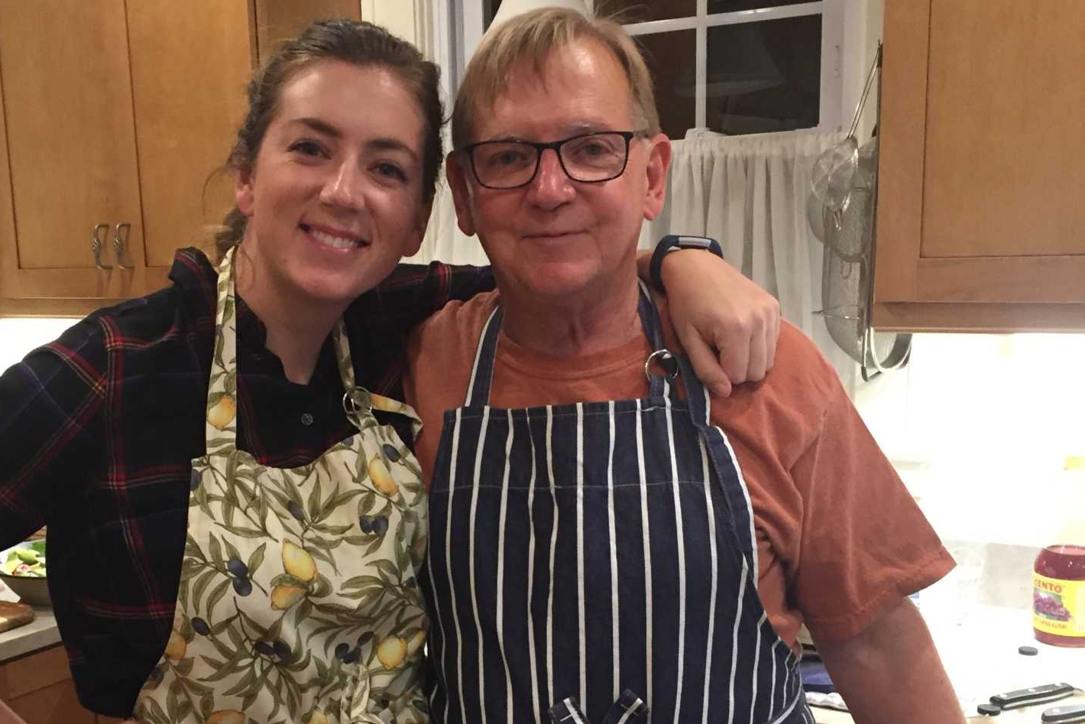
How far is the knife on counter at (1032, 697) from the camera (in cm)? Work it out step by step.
Opposite edges: (990, 704), (1074, 688)
Real span ≈ 12.0 cm
Apparent span = √((1074 - 990)² + (704 - 688)²) = 86 px
Focal length ≈ 1080 px
Depth = focal length × real span / apparent span = 1080 × 12.0 / 86 = 150.7 cm
